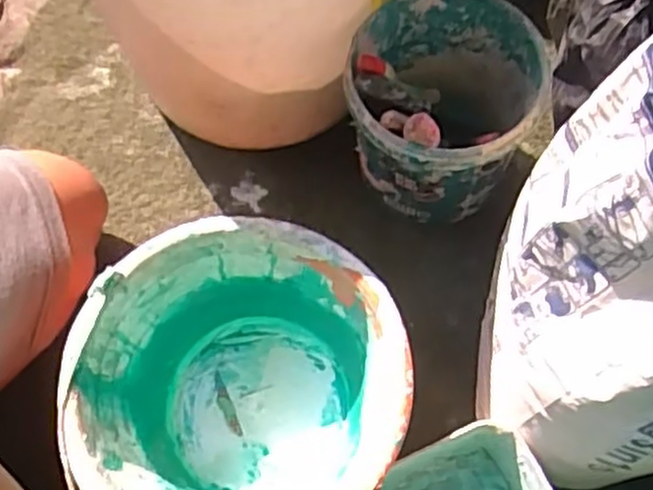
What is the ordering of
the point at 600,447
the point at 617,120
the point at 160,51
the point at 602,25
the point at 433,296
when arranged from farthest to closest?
1. the point at 433,296
2. the point at 160,51
3. the point at 602,25
4. the point at 600,447
5. the point at 617,120

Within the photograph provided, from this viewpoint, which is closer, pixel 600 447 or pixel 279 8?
pixel 600 447

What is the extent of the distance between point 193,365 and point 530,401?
12.01 inches

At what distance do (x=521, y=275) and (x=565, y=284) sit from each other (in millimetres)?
38

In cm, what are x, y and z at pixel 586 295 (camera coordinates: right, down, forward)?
(16.2, 3.1, 44.0)

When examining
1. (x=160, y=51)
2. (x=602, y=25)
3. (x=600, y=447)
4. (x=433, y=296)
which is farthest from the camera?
(x=433, y=296)

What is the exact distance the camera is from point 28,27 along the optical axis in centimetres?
85.9

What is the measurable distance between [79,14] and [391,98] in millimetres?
439

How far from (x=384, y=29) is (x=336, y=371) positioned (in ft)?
1.003

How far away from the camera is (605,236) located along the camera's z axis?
40.0cm

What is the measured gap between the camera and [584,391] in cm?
44.8

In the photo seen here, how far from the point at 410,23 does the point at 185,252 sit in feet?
0.938

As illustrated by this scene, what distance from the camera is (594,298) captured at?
435mm

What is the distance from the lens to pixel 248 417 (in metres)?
0.641

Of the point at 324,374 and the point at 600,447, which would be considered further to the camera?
the point at 324,374

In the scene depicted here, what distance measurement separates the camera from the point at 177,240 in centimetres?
54.5

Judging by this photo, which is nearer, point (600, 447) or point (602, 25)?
point (600, 447)

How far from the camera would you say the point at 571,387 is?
46.2cm

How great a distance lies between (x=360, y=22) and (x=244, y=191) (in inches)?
8.21

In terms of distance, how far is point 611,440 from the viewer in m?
0.470

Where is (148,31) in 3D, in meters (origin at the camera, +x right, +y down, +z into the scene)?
(-0.143, -0.171, 0.592)

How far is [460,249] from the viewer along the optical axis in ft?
2.288

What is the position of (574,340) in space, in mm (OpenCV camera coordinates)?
(160, 62, 456)
